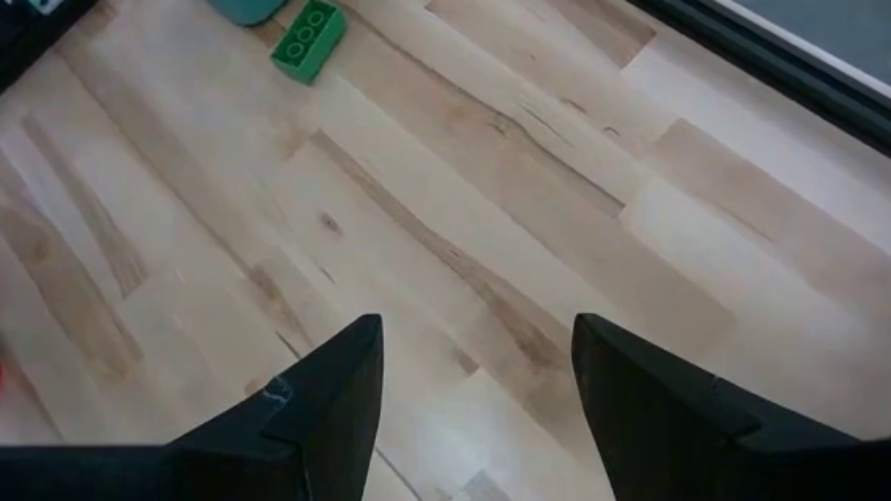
Which ways, and how much each, should the gripper shift so its fingertips land on the green block at x=304, y=50?
Options: 12.2cm to the left; 6.4cm up; 34.3cm forward | 12.2cm to the right; 6.4cm up; 34.3cm forward | 12.2cm to the left; 6.4cm down; 34.3cm forward | 12.2cm to the right; 6.4cm down; 34.3cm forward
12.2cm to the left; 6.4cm up; 34.3cm forward
